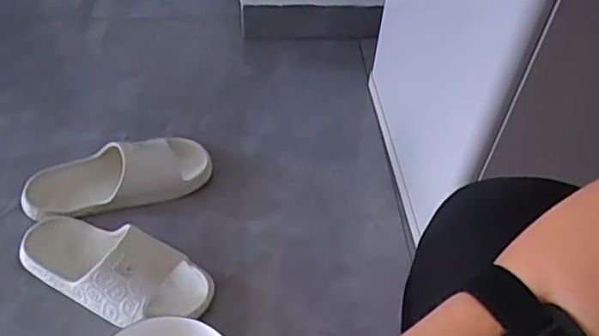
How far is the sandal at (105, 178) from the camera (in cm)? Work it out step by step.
Opposite edges: (21, 194), (211, 159)
Physical size ≈ 27.7 cm
Size in pixels = sqrt((211 - 21)^2 + (194 - 159)^2) = 193 px
Focal length ≈ 580 px
Depth = focal length * physical size / size in pixels = 580 * 27.7 / 193 = 83.2 cm
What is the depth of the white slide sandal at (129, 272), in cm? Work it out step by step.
Opposite edges: (33, 224), (198, 317)
Physical size ≈ 24.1 cm
Size in pixels = sqrt((198 - 33)^2 + (317 - 224)^2) = 189 px
Depth = focal length * physical size / size in pixels = 580 * 24.1 / 189 = 74.0 cm
